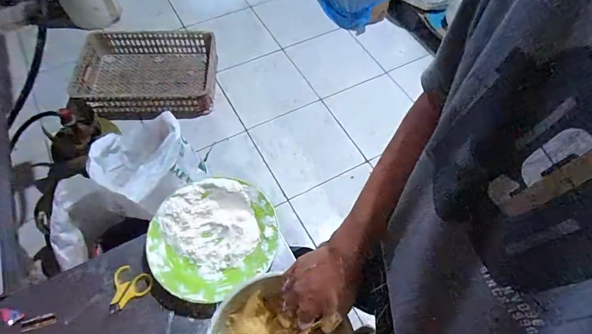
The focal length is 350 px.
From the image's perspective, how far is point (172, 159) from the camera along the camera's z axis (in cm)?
100.5

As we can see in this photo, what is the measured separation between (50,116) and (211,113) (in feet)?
2.022

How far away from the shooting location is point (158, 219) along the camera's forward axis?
2.057 feet

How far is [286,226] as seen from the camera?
1.353 meters

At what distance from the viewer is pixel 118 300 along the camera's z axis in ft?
1.894

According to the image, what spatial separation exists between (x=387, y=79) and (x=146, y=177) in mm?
1244

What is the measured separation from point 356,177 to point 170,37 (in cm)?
112.7

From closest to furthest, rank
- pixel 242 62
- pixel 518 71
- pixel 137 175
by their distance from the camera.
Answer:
pixel 518 71 → pixel 137 175 → pixel 242 62

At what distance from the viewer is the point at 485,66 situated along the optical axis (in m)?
0.264

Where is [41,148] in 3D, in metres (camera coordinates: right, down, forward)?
(-1.104, -0.081, 1.529)

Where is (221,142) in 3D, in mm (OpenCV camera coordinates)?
(-328, -108, 1547)

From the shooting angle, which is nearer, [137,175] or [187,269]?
[187,269]

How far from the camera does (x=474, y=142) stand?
0.927 ft

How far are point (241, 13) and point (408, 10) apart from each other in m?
0.928

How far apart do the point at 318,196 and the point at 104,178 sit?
78.4cm

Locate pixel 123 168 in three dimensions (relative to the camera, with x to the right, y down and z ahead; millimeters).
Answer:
(-576, 4, 1173)

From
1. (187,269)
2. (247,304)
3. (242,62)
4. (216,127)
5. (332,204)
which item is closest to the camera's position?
(247,304)

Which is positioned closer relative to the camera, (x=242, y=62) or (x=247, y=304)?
(x=247, y=304)

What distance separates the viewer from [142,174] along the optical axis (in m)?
1.014

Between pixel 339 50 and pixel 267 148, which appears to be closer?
pixel 267 148

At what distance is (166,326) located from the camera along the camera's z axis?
56.5 cm

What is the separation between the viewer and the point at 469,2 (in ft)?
0.989

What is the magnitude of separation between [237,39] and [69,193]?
4.764 feet
